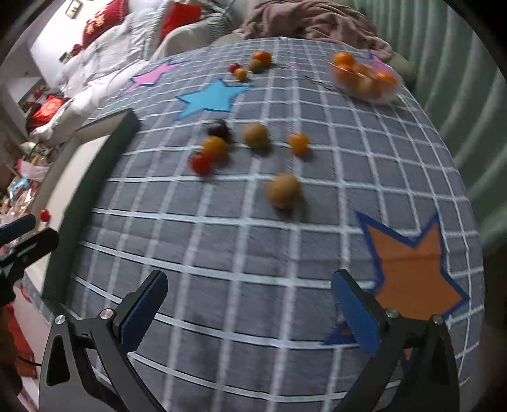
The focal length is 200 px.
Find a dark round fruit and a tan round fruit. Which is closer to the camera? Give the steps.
Dark round fruit: at (219, 129), depth ~ 18.2 cm
Tan round fruit: at (284, 189), depth ~ 13.7 cm
Comparison: 13.7 < 18.2
Answer: tan round fruit
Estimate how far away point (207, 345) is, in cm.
11.4
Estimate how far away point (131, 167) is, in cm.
20.3
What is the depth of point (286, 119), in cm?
20.2
